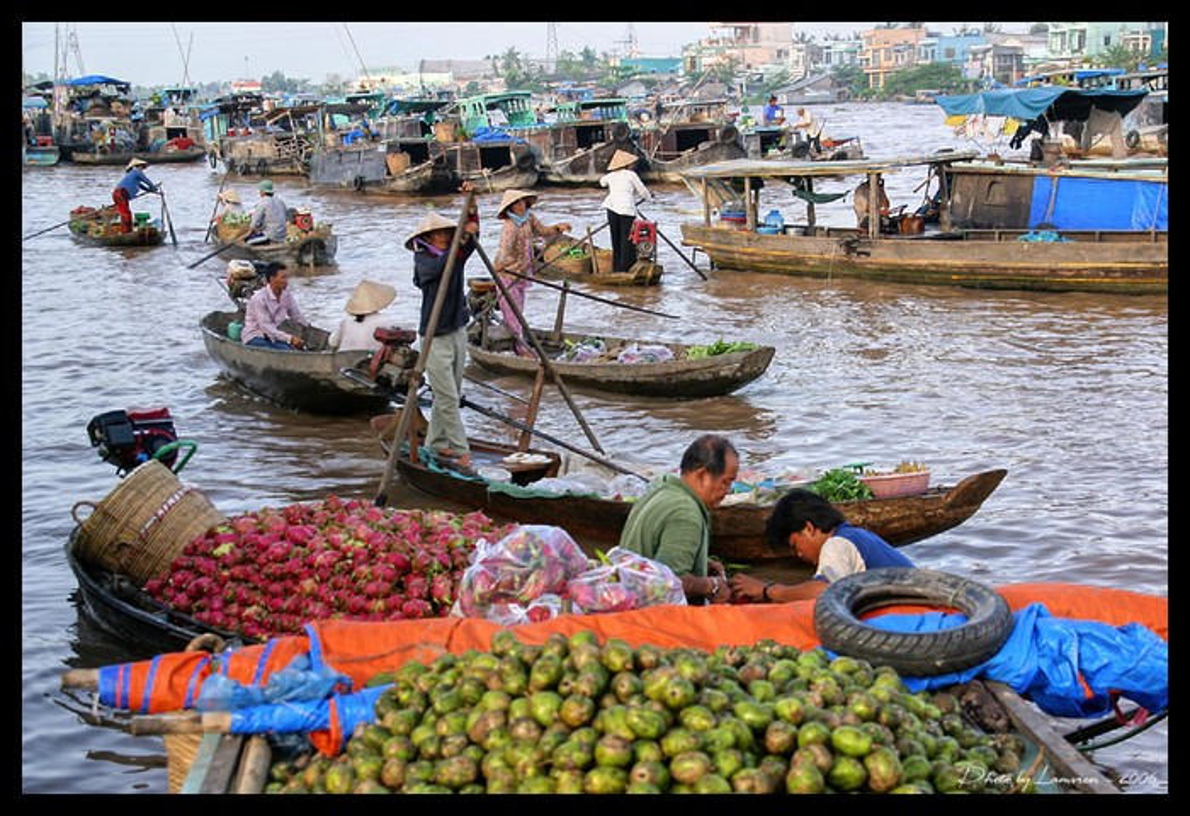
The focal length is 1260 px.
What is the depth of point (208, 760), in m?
3.43
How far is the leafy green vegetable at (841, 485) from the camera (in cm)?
658.6
